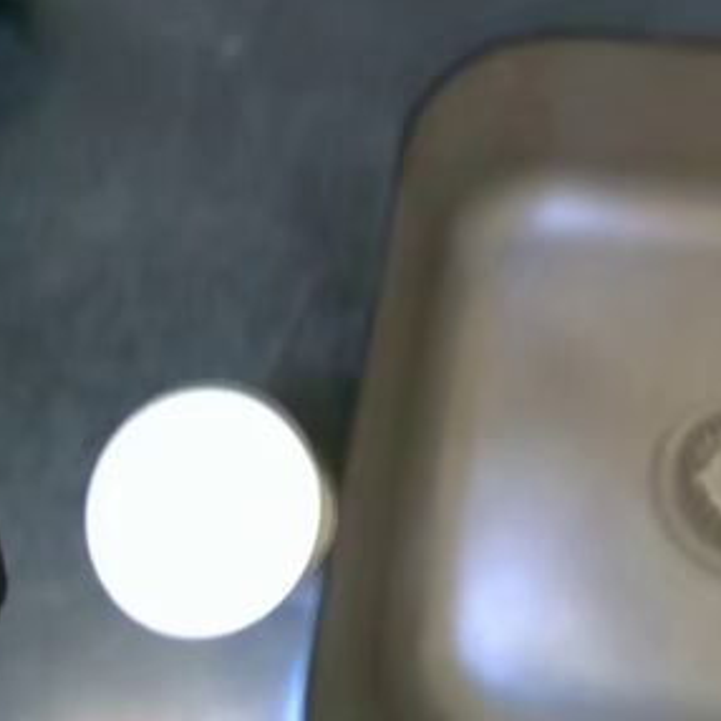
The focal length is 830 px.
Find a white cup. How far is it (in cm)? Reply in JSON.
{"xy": [205, 513], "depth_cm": 25.2}
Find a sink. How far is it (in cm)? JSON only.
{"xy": [606, 293], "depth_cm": 37.5}
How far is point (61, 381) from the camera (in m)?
0.37
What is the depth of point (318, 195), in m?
0.38
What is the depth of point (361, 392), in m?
0.35
